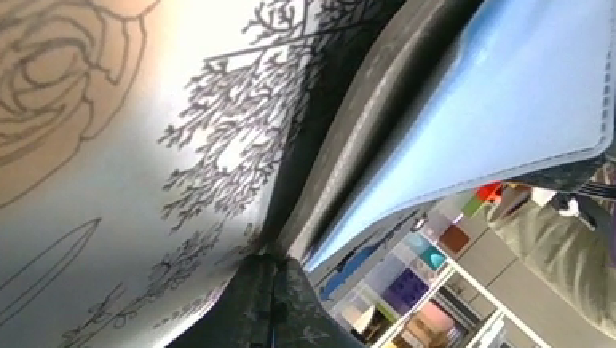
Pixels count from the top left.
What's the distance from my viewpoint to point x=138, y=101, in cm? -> ~6.4 cm
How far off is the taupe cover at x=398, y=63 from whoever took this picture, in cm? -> ~10.1 cm
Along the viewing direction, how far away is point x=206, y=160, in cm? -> ~8.8 cm
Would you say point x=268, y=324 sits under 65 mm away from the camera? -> no
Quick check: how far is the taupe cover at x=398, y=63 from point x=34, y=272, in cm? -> ~5.8 cm
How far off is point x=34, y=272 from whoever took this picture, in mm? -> ~72 mm
